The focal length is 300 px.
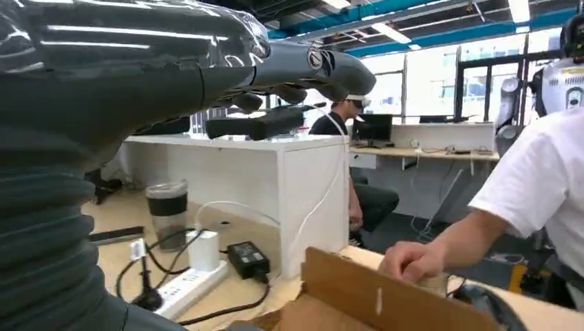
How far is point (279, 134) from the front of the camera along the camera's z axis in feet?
1.826

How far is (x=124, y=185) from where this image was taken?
1213 mm

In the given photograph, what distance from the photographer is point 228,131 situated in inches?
22.67

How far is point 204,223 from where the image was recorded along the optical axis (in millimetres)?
815

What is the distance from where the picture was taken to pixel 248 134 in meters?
0.544
